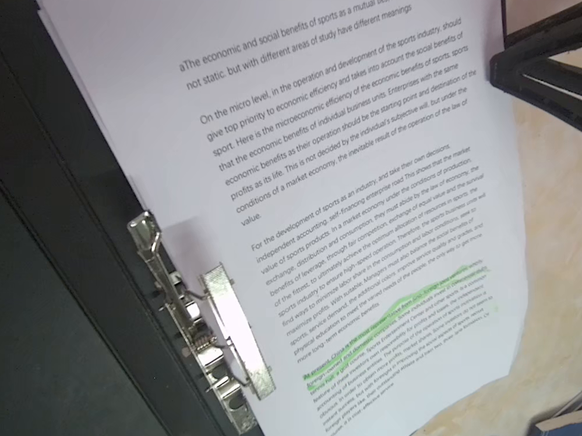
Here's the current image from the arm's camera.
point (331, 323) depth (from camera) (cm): 22.1
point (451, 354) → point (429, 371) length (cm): 2.0
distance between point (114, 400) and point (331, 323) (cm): 11.1
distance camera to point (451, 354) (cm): 27.4
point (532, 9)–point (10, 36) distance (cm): 25.7
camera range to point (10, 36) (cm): 13.7
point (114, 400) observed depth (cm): 18.0
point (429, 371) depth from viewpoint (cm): 27.1
